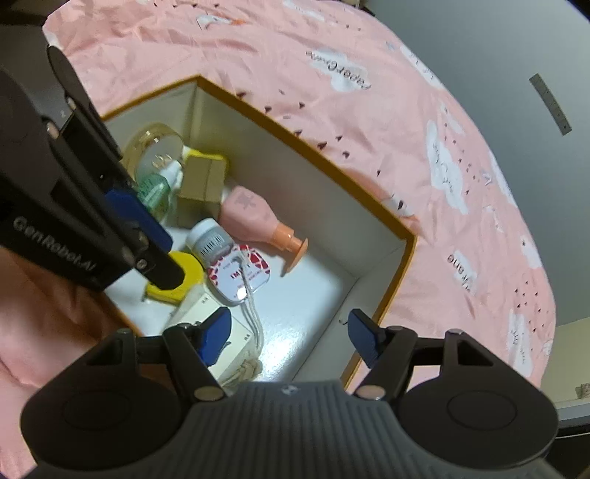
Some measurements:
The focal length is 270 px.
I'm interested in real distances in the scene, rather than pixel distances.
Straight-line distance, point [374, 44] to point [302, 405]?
84.1cm
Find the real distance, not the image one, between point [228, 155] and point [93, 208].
26.1cm
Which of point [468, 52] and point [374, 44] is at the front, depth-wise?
point [374, 44]
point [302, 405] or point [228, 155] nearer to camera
point [302, 405]
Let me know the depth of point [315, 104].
46.5cm
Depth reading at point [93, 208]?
7.3cm
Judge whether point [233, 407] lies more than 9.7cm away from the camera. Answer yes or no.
no
